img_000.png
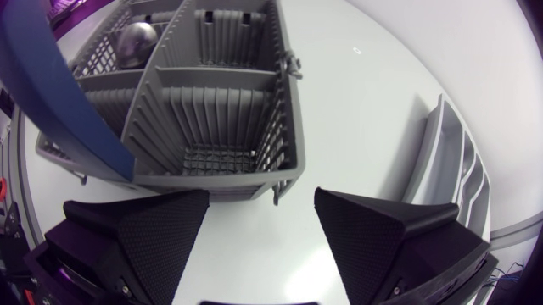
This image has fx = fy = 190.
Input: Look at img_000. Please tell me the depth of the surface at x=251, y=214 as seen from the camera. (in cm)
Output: 17.3
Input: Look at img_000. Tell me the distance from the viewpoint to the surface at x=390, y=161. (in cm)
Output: 22.5
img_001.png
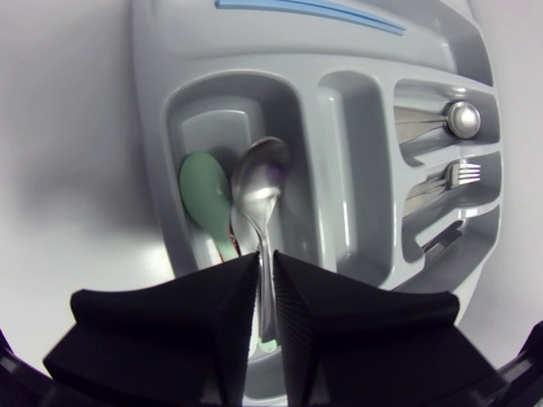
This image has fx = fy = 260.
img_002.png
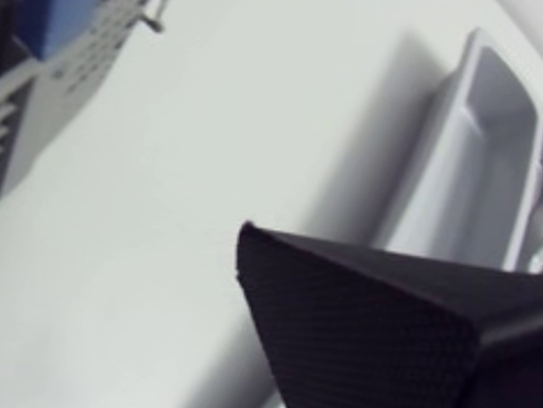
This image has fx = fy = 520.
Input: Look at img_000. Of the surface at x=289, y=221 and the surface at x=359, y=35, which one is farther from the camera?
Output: surface at x=359, y=35
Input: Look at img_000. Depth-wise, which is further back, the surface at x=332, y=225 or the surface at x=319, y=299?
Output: surface at x=319, y=299
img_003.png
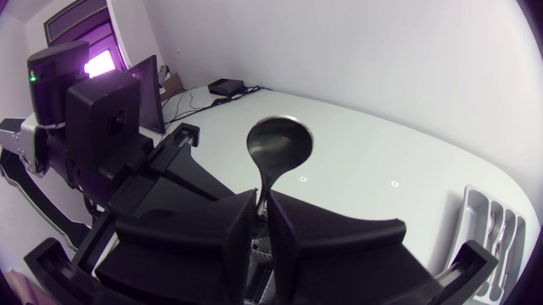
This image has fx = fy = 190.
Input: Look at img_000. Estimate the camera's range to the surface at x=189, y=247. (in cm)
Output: 8.2
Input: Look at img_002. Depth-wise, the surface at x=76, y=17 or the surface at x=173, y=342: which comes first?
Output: surface at x=76, y=17
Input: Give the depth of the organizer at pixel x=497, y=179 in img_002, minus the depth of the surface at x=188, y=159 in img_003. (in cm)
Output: 24.2
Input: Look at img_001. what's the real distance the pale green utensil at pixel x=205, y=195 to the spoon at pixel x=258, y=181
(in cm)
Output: 2.5
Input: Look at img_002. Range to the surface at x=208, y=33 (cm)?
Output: 29.6
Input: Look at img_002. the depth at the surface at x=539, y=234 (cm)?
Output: 38.0
